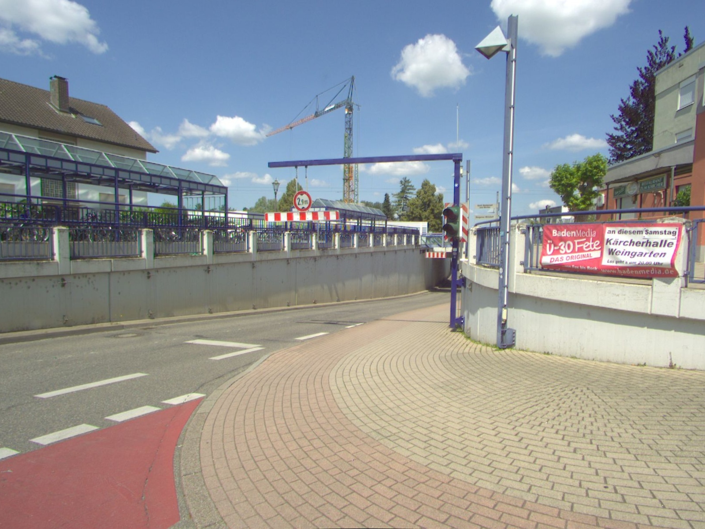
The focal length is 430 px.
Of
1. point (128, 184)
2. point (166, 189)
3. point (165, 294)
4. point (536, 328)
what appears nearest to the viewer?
point (536, 328)

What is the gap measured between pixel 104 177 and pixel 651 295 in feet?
62.3

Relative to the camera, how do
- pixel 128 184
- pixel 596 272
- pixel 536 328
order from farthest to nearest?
1. pixel 128 184
2. pixel 536 328
3. pixel 596 272

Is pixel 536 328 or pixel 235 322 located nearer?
pixel 536 328

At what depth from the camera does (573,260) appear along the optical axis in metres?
6.45

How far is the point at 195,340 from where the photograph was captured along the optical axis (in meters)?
10.5

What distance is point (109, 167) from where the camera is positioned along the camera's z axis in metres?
15.0

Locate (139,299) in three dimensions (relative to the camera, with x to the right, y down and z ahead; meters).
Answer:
(-6.48, 1.03, 13.33)

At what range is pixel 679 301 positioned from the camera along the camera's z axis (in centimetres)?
517

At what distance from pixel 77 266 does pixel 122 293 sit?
5.18ft

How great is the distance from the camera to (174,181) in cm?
1754

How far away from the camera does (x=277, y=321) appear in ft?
50.1

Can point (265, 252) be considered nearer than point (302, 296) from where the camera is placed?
Yes

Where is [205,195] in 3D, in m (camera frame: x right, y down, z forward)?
(-7.00, -3.19, 20.93)

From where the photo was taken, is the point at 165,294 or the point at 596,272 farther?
the point at 165,294

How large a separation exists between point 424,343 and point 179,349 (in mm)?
5278

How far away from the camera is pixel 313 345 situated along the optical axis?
9.03 m

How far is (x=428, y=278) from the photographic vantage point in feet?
149

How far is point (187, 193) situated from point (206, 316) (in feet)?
27.7

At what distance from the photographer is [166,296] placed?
560 inches

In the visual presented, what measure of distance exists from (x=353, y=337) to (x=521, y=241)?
460 centimetres

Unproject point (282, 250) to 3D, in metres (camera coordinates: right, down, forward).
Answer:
(-3.26, -0.62, 20.34)

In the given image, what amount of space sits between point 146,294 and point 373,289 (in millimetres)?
18580
